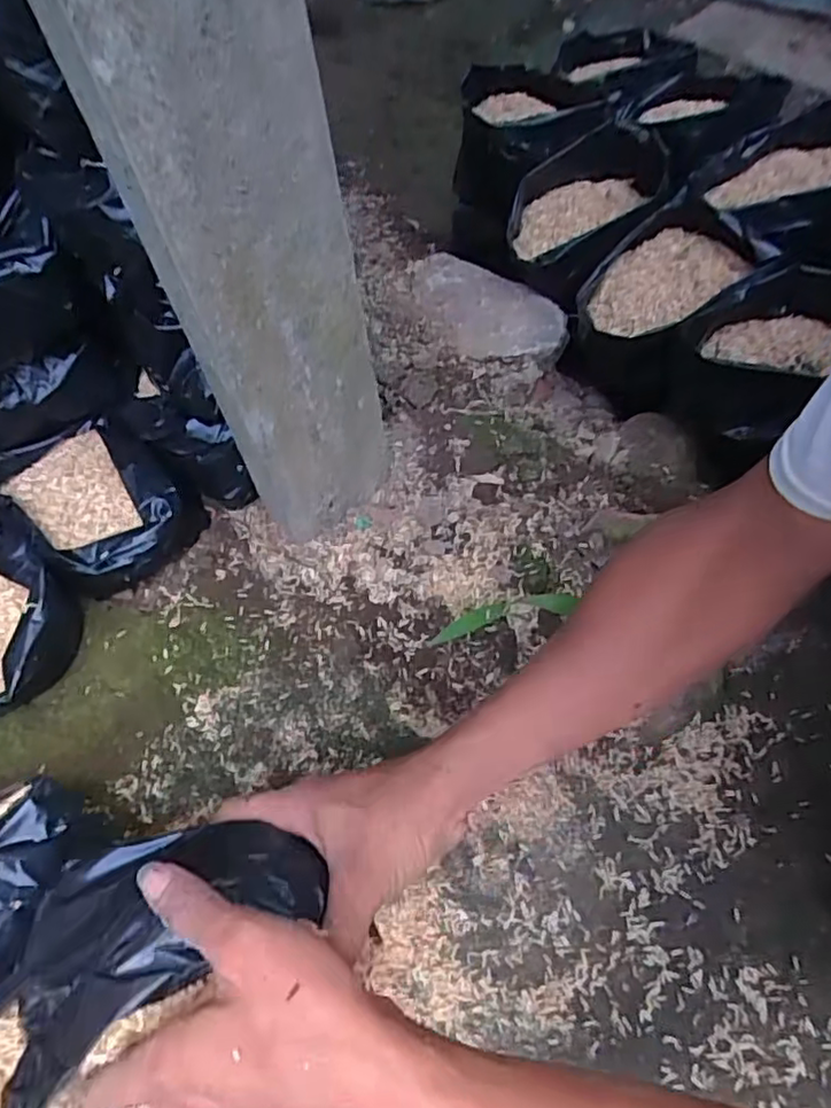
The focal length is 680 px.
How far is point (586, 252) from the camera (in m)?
0.665
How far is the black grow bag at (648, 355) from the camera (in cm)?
67.6
